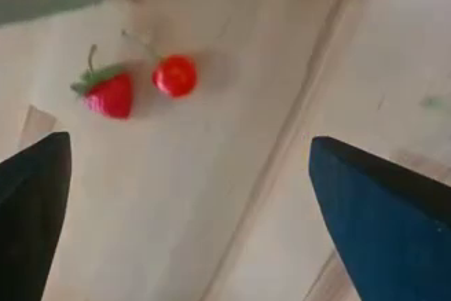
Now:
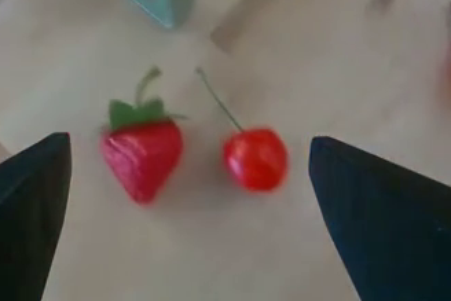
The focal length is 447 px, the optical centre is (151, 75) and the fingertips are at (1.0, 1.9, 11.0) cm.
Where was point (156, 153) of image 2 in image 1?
[112, 99]
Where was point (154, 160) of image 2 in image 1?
[116, 100]
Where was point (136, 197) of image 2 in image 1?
[117, 118]
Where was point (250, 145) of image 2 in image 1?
[165, 70]
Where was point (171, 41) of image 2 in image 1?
[103, 11]
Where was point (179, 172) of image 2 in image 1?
[139, 94]
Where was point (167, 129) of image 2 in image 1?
[112, 84]
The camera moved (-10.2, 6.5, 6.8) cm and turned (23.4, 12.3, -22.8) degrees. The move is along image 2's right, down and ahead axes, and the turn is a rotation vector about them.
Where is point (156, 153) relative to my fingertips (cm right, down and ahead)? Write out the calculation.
In image 1: (112, 99)
Lens distortion: small
With the camera's turn undone = (112, 99) rotated by (-23.4, -12.3, 22.8) degrees = (-44, 257)
Shift in x = -44 - 156 = -200 px
Pixels from centre = -44 - 151 = -195 px
Depth = (focal length * move right - pixels from centre * move ahead) / shift = (447 * (-10.2) - (-195) * 6.8) / (-200) = (-4559.4 - (-1326)) / (-200) = -3233.4 / (-200) = 16.2 cm
Right of the camera = (x - centre x) * depth / focal length = (156 - 151) * 16.2 / 447 = 0.2 cm
Down from the camera = (y - centre y) * depth / focal length = (153 - 75) * 16.2 / 447 = 2.8 cm
From the fingertips = (right, down, depth) - fingertips = (0.2, 2.8, 16.2) - (1.0, 1.9, 11.0) = (-0.8, 0.9, 5.2) cm
Would the fingertips close on that exact spot? no
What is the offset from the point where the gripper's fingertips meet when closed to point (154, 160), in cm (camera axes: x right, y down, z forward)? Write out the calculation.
In image 1: (116, 100)
Lens distortion: small
With the camera's turn undone = (116, 100) rotated by (-23.4, -12.3, 22.8) degrees = (-40, 260)
Shift in x = -40 - 154 = -194 px
Pixels from centre = -40 - 151 = -191 px
Depth = (focal length * move right - pixels from centre * move ahead) / shift = (447 * (-10.2) - (-191) * 6.8) / (-194) = (-4559.4 - (-1298.8)) / (-194) = -3260.6 / (-194) = 16.8 cm
Right of the camera = (x - centre x) * depth / focal length = (154 - 151) * 16.8 / 447 = 0.1 cm
Down from the camera = (y - centre y) * depth / focal length = (160 - 75) * 16.8 / 447 = 3.2 cm
From the fingertips = (right, down, depth) - fingertips = (0.1, 3.2, 16.8) - (1.0, 1.9, 11.0) = (-0.9, 1.3, 5.8) cm
Would the fingertips close on that exact spot? no
